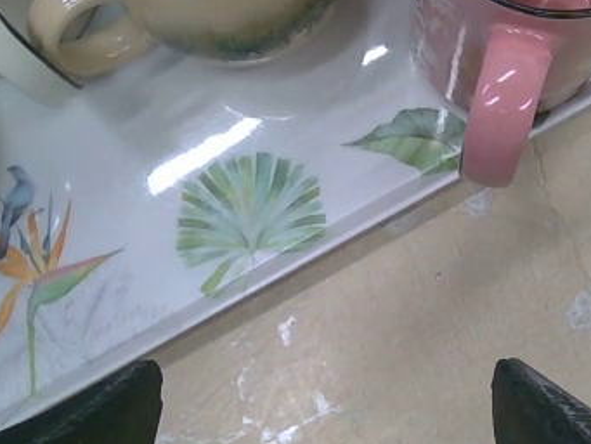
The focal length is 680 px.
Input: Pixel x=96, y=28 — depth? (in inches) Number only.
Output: 11.7
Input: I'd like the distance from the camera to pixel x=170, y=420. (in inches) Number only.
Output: 12.4
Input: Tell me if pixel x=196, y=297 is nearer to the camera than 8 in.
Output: no
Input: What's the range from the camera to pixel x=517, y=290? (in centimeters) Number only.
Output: 29.2
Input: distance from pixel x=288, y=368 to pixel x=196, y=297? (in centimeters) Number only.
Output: 5.3
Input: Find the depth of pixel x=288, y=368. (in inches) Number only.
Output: 12.1
